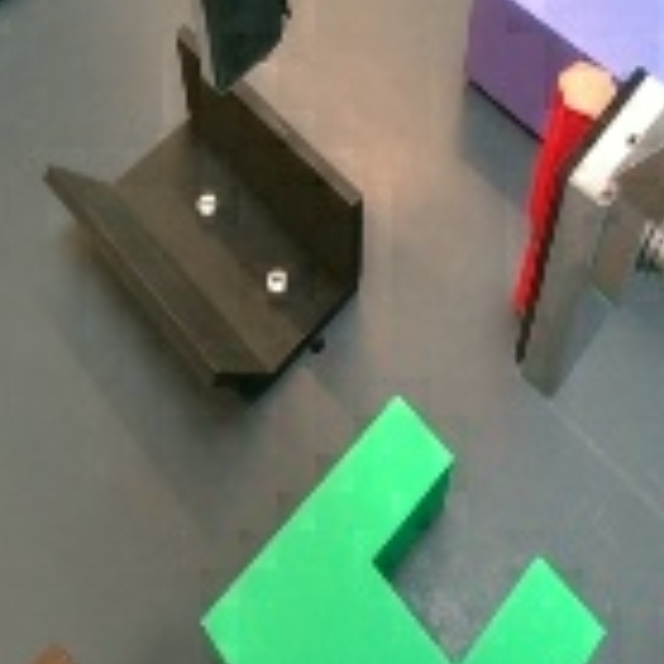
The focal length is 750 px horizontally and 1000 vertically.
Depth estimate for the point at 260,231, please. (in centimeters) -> Roughly 36.2 cm from the viewpoint.
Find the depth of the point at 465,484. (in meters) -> About 0.312 m.
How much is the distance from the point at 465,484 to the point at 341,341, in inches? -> They're about 3.0 in apart.
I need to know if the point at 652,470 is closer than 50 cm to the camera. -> Yes
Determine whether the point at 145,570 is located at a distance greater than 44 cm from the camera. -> No
